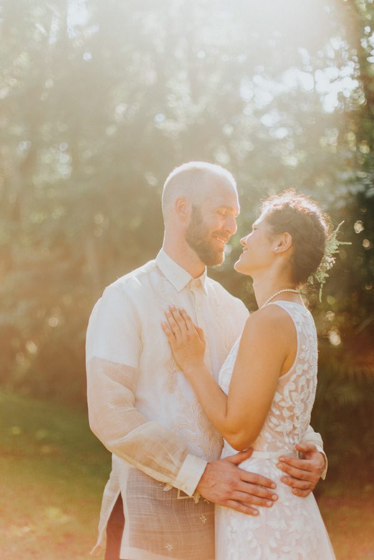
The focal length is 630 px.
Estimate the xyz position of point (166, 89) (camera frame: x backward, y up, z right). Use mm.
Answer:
(-11984, 3606, -382)

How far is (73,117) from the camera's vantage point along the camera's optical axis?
40.7 feet

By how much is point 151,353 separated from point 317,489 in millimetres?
6129

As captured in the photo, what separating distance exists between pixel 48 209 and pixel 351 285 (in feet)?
21.4

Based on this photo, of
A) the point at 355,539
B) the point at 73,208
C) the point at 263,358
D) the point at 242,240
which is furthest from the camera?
the point at 73,208

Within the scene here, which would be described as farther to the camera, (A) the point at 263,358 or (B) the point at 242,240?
(B) the point at 242,240

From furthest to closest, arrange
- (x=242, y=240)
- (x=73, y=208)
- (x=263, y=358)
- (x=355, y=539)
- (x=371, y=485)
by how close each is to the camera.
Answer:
(x=73, y=208) → (x=371, y=485) → (x=355, y=539) → (x=242, y=240) → (x=263, y=358)

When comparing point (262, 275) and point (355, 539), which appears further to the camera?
point (355, 539)

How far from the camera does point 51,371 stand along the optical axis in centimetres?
1452

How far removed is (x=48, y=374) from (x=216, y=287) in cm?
1206

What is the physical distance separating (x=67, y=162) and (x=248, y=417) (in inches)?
507

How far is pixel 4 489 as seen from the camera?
820 centimetres

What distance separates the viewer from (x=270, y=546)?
2.46 meters

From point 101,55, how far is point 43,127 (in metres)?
2.01

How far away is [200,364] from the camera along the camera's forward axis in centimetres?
271

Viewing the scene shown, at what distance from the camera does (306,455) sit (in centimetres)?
273

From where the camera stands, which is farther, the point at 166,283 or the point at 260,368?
the point at 166,283

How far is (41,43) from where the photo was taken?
1281 cm

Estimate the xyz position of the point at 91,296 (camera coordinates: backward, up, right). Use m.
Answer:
(-11.47, -0.30, -1.72)

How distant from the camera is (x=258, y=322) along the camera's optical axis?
2.49 m

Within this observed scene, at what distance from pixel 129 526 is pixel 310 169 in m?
6.44

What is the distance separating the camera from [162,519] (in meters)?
2.62

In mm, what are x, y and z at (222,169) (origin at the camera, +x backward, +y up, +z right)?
(-3184, 555, 177)
